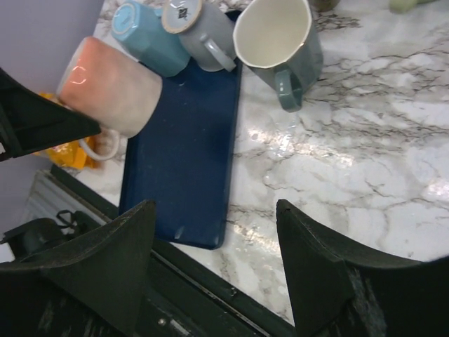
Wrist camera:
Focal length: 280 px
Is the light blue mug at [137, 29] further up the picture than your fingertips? Yes.
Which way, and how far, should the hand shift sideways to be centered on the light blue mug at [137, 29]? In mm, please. Left: 114 millimeters.
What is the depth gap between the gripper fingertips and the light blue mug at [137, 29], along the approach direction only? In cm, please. 31.1 centimeters.
